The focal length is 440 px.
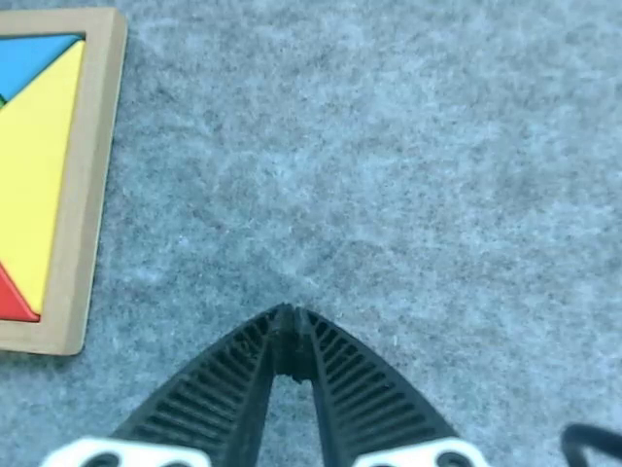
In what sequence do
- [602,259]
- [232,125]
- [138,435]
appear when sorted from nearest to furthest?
[138,435]
[602,259]
[232,125]

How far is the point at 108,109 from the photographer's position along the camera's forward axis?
14.9 cm

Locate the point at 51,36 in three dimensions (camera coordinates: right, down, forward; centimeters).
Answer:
(-9.5, -7.0, 15.4)

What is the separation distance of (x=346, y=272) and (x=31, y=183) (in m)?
0.108

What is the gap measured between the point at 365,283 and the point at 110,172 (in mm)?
96

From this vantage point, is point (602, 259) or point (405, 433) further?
point (602, 259)

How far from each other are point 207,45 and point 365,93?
0.060 metres

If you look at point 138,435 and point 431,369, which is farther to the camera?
point 431,369

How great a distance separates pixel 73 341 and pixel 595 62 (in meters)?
0.184

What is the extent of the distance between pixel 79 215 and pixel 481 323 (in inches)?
5.11

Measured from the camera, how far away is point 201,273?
0.467 feet

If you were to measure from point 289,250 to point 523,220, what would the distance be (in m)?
0.072

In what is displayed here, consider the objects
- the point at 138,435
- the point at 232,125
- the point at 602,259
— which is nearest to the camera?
the point at 138,435

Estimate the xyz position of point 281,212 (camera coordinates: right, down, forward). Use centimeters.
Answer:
(-1.3, -0.7, 14.1)

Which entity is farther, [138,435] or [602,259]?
[602,259]

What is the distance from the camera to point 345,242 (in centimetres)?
13.7

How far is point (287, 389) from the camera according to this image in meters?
0.133

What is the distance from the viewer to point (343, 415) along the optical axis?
87mm

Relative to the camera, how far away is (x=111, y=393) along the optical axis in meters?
0.141

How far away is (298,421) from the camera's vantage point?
131 mm

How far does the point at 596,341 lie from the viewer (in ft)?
0.406

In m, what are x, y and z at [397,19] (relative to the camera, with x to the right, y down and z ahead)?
(0.025, -0.071, 0.146)

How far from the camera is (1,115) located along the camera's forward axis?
5.92 inches
